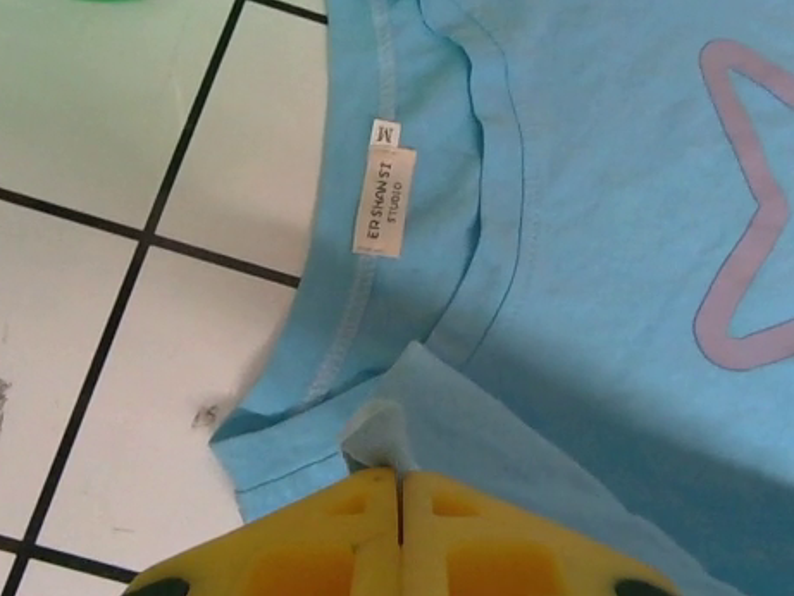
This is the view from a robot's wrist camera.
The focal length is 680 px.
Q: Reading the photo right to left like a line of Arabic text, do you come to the light blue t-shirt at column 650, row 57 before or after the photo's centre?
[a] after
[b] before
A: [b] before
Q: Pulling the light blue t-shirt at column 650, row 57 to centre it in the picture: is the trailing edge its right or left side?
[a] right
[b] left
A: [a] right
